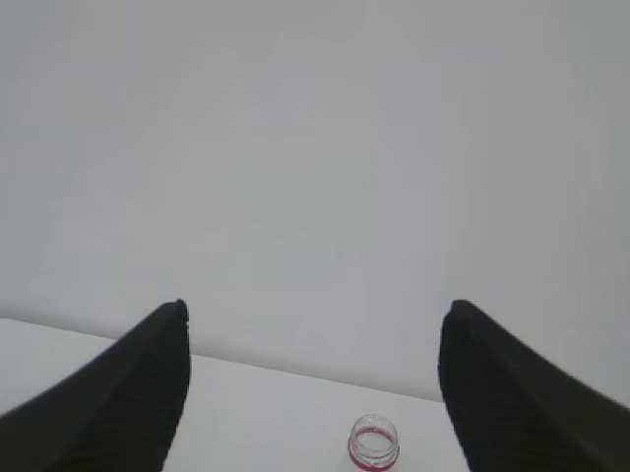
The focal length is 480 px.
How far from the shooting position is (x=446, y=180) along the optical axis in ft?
1.664

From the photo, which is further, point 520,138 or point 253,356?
point 253,356

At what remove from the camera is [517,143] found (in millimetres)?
481

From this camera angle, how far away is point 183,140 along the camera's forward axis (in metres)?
0.559

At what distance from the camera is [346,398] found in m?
0.604

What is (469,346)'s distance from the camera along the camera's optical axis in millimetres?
100

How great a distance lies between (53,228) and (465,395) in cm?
67.0

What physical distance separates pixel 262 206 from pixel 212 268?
0.118 meters

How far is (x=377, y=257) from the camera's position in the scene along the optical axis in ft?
1.821

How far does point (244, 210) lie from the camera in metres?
0.573

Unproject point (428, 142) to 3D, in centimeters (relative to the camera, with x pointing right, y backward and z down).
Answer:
(11.5, -50.0, -7.8)

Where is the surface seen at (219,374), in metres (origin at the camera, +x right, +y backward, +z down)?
(-0.129, -0.635, 0.205)

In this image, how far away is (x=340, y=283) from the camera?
581mm

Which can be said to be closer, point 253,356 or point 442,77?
point 442,77

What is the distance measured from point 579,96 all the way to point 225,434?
0.511 meters

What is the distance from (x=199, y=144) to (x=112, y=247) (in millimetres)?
202
